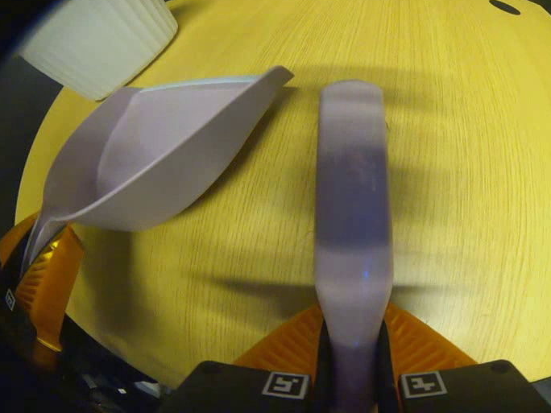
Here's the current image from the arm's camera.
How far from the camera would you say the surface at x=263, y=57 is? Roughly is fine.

about 20cm

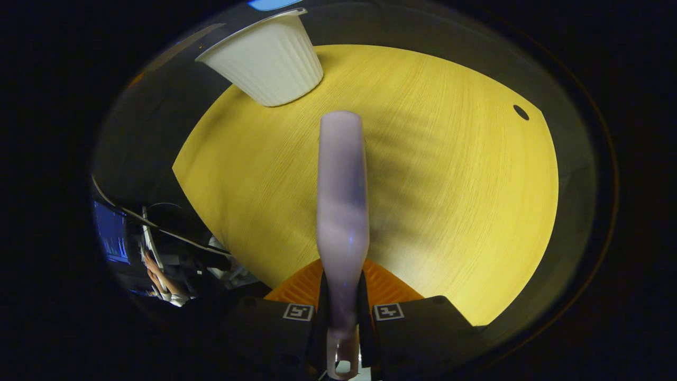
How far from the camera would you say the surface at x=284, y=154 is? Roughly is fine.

about 19cm

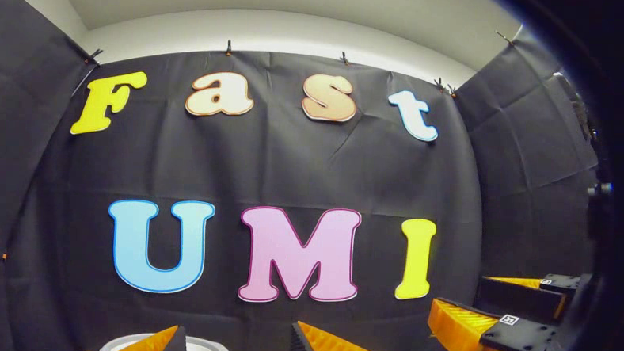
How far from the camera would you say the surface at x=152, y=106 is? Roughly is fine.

about 68cm

